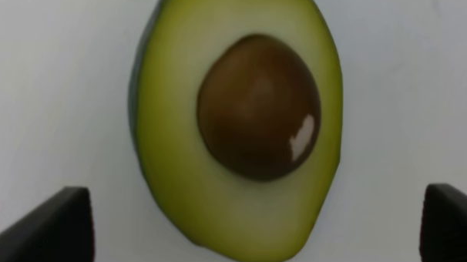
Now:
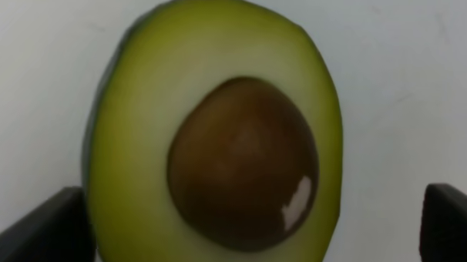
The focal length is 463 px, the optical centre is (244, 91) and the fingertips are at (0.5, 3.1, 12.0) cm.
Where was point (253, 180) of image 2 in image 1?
[266, 116]
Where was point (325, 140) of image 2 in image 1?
[328, 95]
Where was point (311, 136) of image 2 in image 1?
[315, 84]
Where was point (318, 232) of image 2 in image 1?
[321, 172]
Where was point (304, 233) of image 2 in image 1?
[308, 168]
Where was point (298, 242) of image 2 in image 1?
[303, 176]
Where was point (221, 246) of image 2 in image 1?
[239, 176]
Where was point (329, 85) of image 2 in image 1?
[331, 45]
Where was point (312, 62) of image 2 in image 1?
[316, 24]
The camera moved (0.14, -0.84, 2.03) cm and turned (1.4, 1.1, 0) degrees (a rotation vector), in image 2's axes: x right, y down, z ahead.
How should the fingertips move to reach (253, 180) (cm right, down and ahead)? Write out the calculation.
Same point in image 1: (266, 116)
Lens distortion: small
Corrected for the turn = (266, 116) rotated by (-1.4, -1.1, 0) degrees = (257, 127)
Disparity in y = 127 − 180 = -53 px
Pixels from centre = 127 − 91 = 36 px
Depth = (focal length × move down − pixels from centre × move ahead) ÷ disparity = (463 × (-0.84) − 36 × 2.03) ÷ (-53) = (-388.92 − 73.08) ÷ (-53) = -462 ÷ (-53) = 8.7 cm
Right of the camera = (x − centre x) × depth ÷ focal length = (253 − 244) × 8.7 ÷ 463 = 0.2 cm
Down from the camera = (y − centre y) × depth ÷ focal length = (180 − 91) × 8.7 ÷ 463 = 1.7 cm
Offset = (right, down, depth) − fingertips = (0.2, 1.7, 8.7) − (0.5, 3.1, 12.0) = (-0.3, -1.4, -3.3) cm
Would the fingertips close on that exact spot? no
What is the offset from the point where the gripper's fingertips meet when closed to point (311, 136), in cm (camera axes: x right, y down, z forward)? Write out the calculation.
Same point in image 1: (315, 84)
Lens distortion: small
Corrected for the turn = (315, 84) rotated by (-1.4, -1.1, 0) degrees = (306, 95)
Disparity in y = 95 − 136 = -41 px
Pixels from centre = 95 − 91 = 4 px
Depth = (focal length × move down − pixels from centre × move ahead) ÷ disparity = (463 × (-0.84) − 4 × 2.03) ÷ (-41) = (-388.92 − 8.12) ÷ (-41) = -397.04 ÷ (-41) = 9.7 cm
Right of the camera = (x − centre x) × depth ÷ focal length = (311 − 244) × 9.7 ÷ 463 = 1.4 cm
Down from the camera = (y − centre y) × depth ÷ focal length = (136 − 91) × 9.7 ÷ 463 = 0.9 cm
Offset = (right, down, depth) − fingertips = (1.4, 0.9, 9.7) − (0.5, 3.1, 12.0) = (0.9, -2.2, -2.3) cm
Would the fingertips close on that exact spot? no
